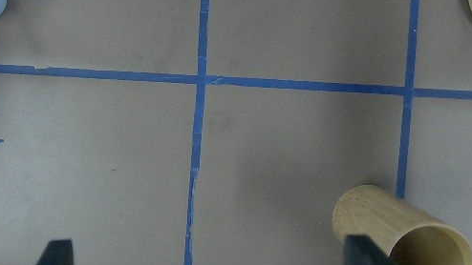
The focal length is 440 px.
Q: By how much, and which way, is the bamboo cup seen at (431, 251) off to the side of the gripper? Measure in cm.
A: right: 24.2
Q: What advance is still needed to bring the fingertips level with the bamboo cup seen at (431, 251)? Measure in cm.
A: 26.4
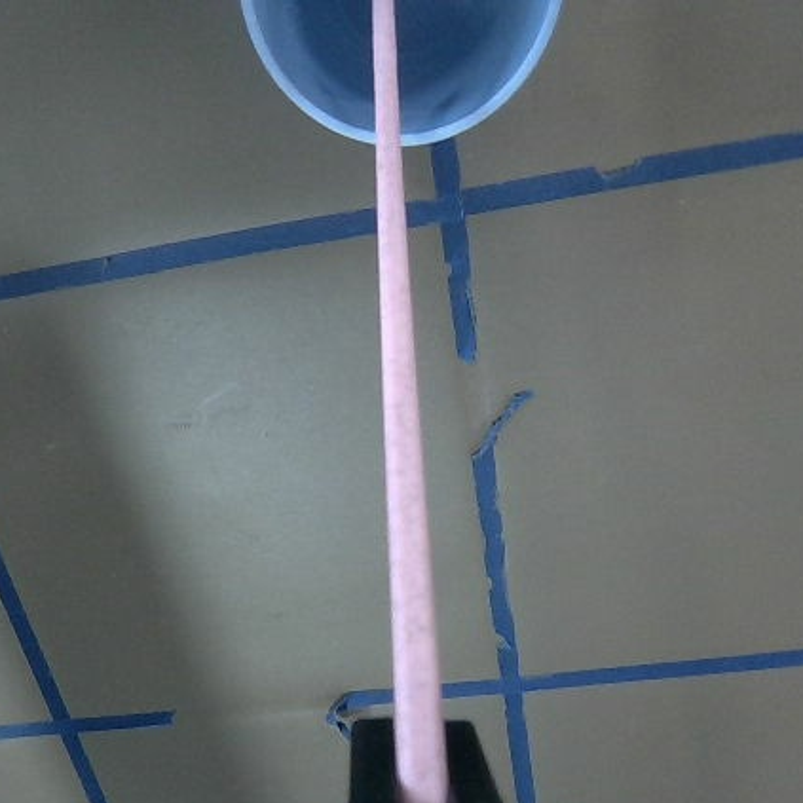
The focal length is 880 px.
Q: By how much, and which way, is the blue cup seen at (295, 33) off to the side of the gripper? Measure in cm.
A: left: 2.7
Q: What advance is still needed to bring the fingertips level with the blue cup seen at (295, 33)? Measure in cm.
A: 11.4
